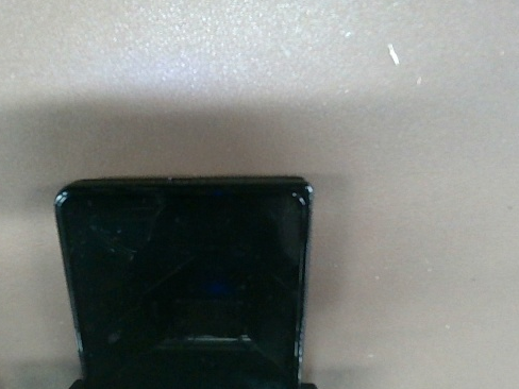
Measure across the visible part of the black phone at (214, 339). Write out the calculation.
Actual size ≈ 7.0 cm
Opposite edges: (77, 341), (300, 338)
Size in pixels = √((300 − 77)² + (341 − 338)²) = 223 px
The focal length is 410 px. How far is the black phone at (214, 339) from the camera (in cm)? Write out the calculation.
Depth = focal length × actual size / size in pixels = 410 × 7.0 / 223 = 12.9 cm
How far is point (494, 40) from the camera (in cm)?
11.1
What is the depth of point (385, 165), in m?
0.122
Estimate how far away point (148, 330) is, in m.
0.127
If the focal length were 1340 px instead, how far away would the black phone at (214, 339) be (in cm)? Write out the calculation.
Depth = focal length × actual size / size in pixels = 1340 × 7.0 / 223 = 42.1 cm
